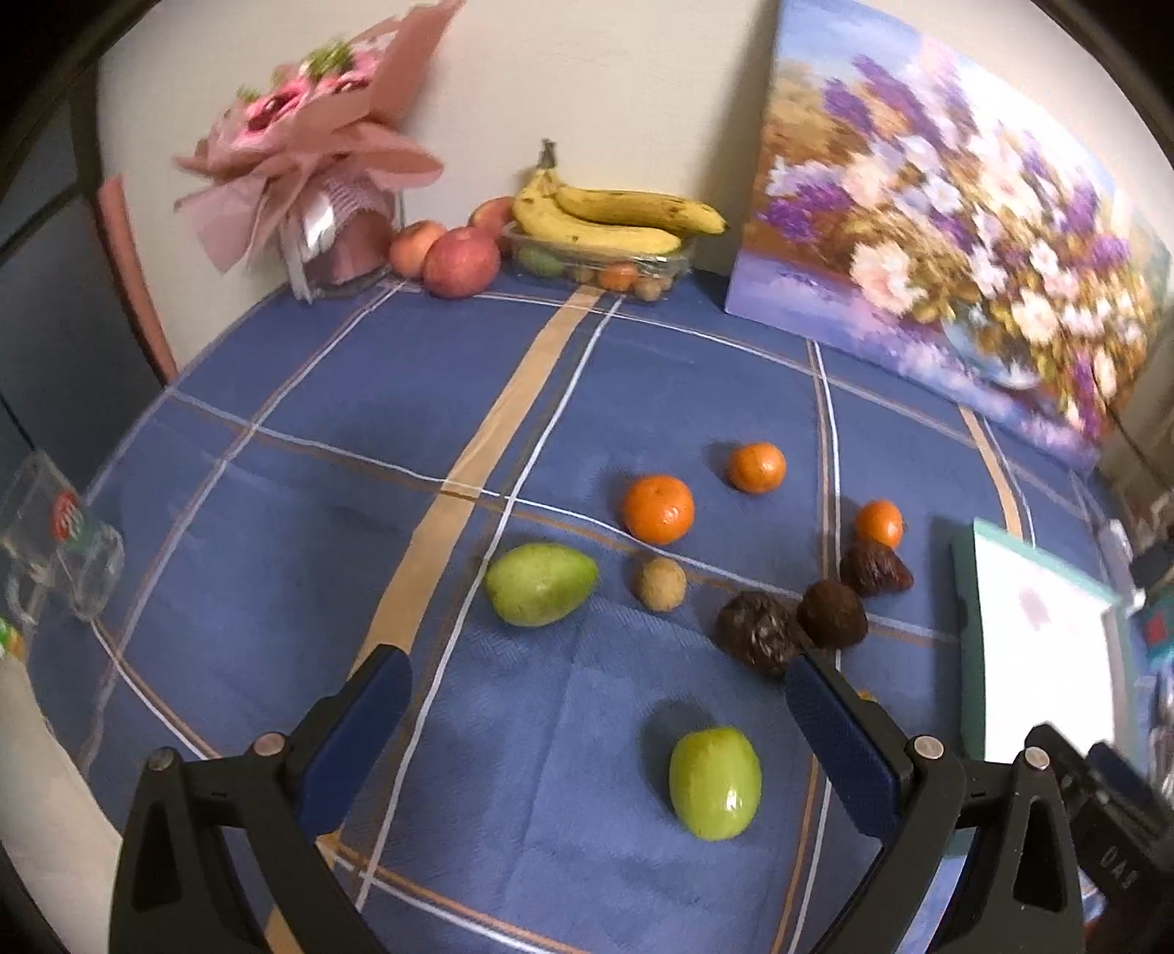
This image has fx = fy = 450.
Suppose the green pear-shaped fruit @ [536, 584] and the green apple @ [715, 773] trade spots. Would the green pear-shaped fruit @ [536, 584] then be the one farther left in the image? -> No
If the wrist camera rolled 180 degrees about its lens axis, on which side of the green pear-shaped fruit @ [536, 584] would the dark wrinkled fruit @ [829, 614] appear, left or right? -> Left
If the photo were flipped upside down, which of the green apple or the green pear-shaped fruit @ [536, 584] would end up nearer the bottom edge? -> The green pear-shaped fruit
